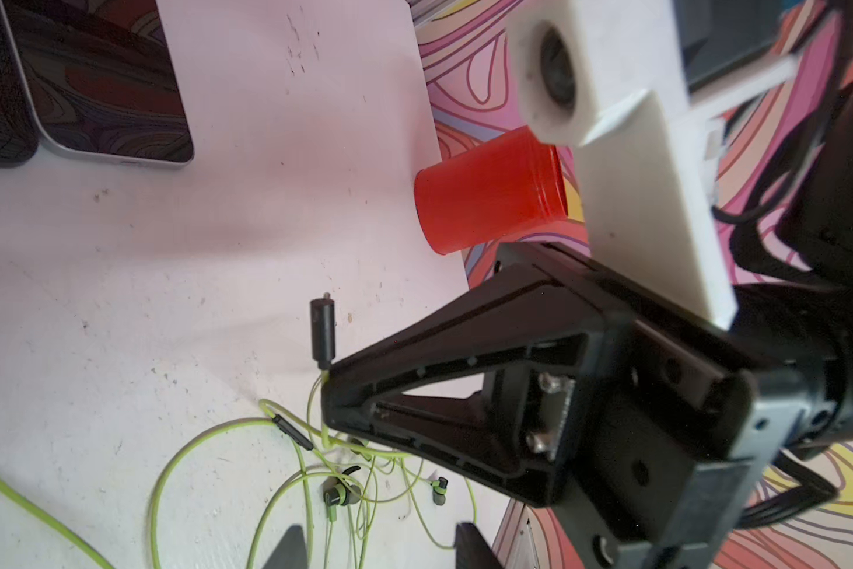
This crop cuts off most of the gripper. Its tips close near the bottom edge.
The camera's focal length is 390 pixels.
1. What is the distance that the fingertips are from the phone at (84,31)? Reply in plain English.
The phone at (84,31) is located 0.236 m from the end effector's fingertips.
